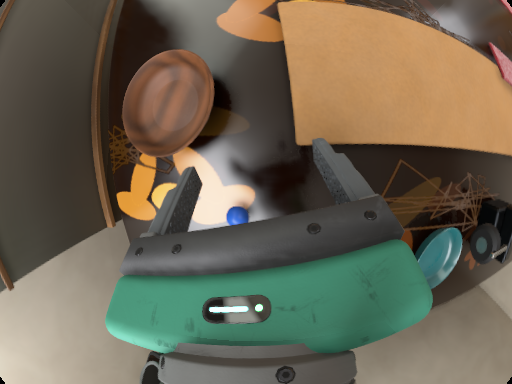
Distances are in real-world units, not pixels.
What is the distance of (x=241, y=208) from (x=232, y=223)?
1.9cm

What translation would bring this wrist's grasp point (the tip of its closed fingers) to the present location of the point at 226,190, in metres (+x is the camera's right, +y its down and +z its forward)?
(-0.032, 0.022, 0.069)

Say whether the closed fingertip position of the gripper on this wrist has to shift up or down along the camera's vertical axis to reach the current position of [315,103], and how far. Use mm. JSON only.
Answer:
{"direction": "up", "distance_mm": 68}

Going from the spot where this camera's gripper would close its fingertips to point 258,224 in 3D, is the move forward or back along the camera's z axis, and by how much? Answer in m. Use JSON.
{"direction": "back", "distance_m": 0.084}

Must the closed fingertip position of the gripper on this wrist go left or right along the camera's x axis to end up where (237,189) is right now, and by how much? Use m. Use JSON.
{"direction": "left", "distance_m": 0.019}

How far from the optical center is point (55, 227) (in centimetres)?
25.2

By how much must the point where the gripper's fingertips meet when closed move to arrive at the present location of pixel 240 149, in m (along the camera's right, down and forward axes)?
(-0.015, -0.023, 0.055)

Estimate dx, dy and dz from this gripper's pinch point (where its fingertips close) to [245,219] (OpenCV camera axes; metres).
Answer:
(-0.009, 0.054, 0.053)

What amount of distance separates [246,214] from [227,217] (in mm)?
21

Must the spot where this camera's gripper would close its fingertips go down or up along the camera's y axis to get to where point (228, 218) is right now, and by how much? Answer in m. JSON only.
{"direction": "down", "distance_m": 0.053}

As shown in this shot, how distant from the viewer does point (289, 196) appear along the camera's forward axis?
0.693 feet

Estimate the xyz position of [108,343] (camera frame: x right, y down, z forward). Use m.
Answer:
(-0.862, 0.885, 0.611)

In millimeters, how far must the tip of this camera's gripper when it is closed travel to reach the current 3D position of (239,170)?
63

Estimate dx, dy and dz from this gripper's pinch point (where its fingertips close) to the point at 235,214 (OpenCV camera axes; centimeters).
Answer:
(-2.0, 4.8, 5.0)

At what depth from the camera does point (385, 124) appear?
0.169m

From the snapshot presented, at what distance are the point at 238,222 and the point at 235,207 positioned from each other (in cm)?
1.8

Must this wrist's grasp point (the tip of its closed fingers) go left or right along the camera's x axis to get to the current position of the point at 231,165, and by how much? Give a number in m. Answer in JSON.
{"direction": "left", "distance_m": 0.026}

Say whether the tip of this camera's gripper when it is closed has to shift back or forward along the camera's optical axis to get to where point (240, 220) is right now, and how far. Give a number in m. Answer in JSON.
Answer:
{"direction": "forward", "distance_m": 0.049}

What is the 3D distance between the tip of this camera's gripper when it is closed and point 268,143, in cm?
5.9

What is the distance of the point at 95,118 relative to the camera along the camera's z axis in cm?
35.4
